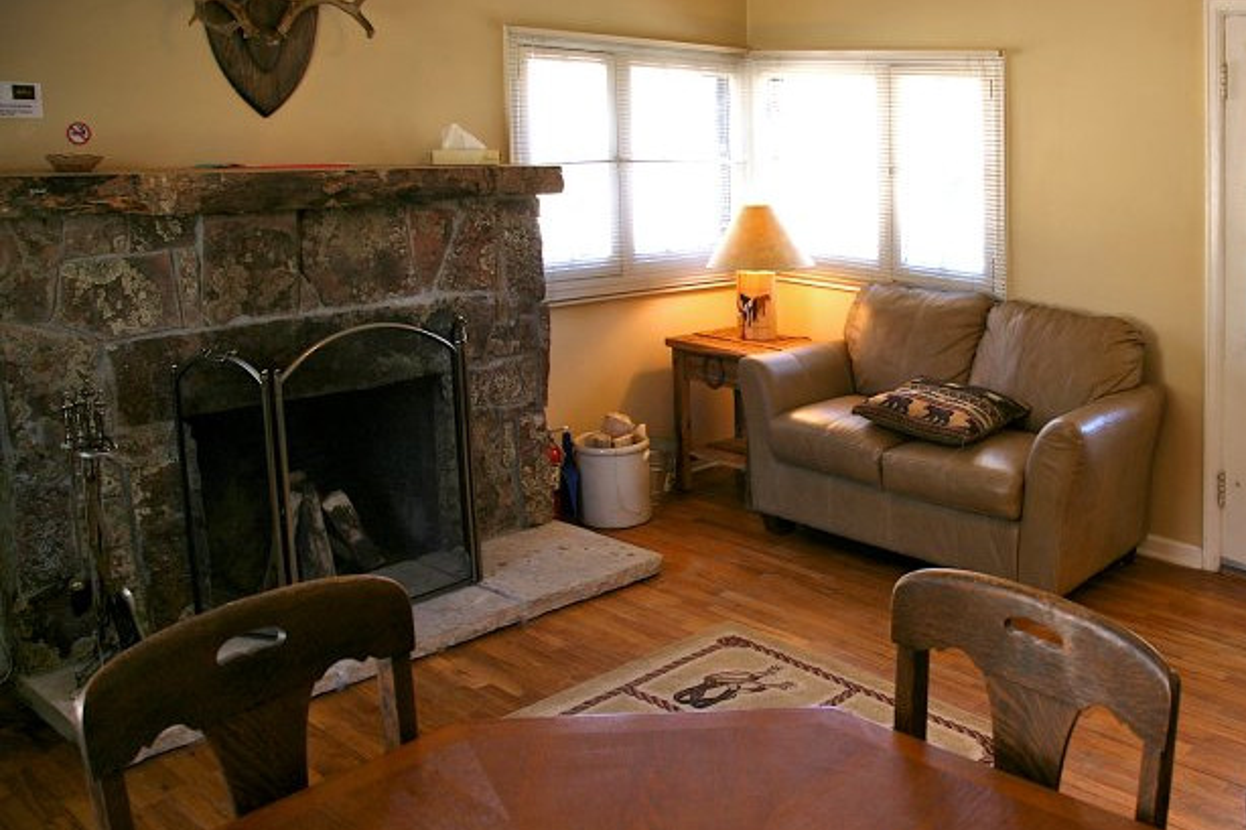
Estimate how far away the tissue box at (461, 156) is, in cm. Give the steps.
Endpoints: (430, 155), (500, 155)
True size: about 23.5 cm
Size in pixels = 500 - 430 = 70 px
Focal length: about 1460 px
Distance from the camera = focal length * true size / size in pixels = 1460 * 23.5 / 70 = 490.1 cm
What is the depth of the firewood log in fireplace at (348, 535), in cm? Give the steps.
Endpoints: (323, 493), (367, 572)
True size: about 28.7 cm
Size in pixels = sqrt((367 - 323)^2 + (572 - 493)^2) = 90 px
Distance from the camera = focal length * true size / size in pixels = 1460 * 28.7 / 90 = 465.6 cm
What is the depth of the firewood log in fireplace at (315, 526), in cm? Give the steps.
Endpoints: (297, 471), (317, 578)
True size: about 33.9 cm
Size in pixels = sqrt((317 - 297)^2 + (578 - 471)^2) = 109 px
Distance from the camera = focal length * true size / size in pixels = 1460 * 33.9 / 109 = 454.1 cm
